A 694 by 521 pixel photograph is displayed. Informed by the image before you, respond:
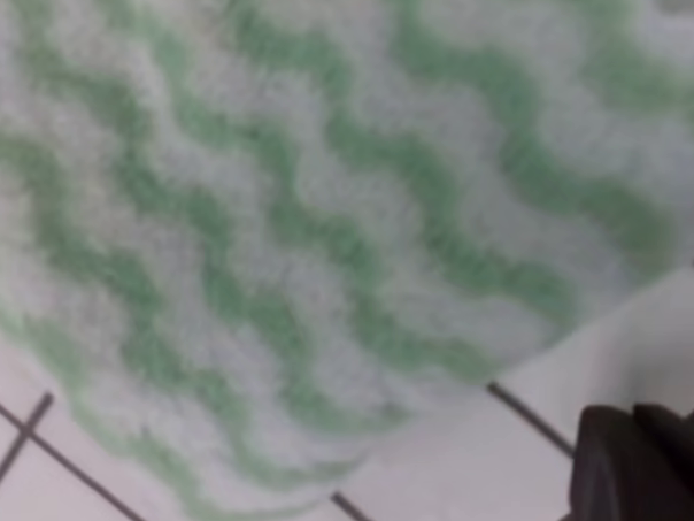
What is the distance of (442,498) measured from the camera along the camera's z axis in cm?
15.7

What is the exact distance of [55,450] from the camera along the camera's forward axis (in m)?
0.180

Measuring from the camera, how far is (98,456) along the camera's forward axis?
17.8cm

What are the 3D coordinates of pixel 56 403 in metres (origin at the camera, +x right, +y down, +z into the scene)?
(-0.073, 0.036, 0.175)

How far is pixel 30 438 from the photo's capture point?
0.181 metres

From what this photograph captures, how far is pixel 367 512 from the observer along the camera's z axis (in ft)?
0.532

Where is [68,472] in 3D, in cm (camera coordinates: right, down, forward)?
(-7.2, 5.5, 18.1)

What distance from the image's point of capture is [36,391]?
0.576ft

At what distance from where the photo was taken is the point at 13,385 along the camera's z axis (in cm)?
17.7

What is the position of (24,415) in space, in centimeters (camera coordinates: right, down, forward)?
(-8.2, 4.0, 17.9)

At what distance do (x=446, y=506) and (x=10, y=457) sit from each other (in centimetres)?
11.4

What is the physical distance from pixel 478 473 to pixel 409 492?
16mm

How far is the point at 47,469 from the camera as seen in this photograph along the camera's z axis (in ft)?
0.598

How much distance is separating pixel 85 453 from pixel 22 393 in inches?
0.86

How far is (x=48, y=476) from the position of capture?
0.600 feet
